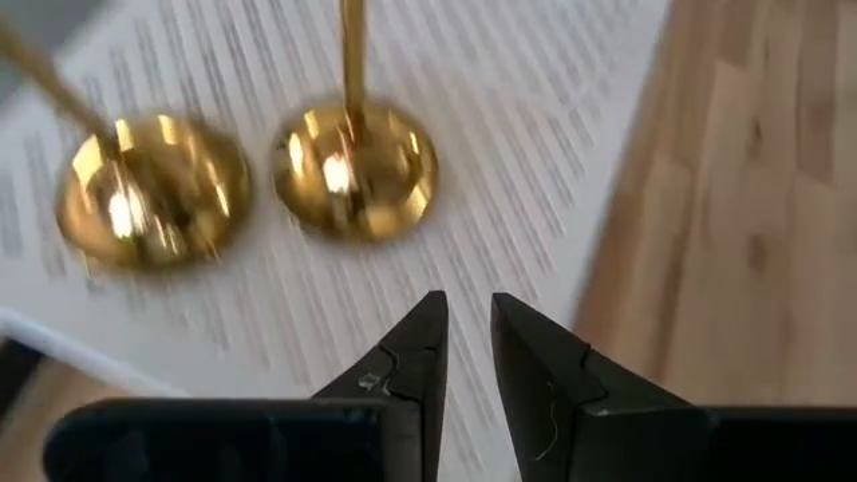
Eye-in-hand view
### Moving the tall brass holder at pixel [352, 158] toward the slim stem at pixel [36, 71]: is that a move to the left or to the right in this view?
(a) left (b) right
(a) left

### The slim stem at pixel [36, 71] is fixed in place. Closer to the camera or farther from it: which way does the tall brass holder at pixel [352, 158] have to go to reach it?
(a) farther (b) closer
(b) closer

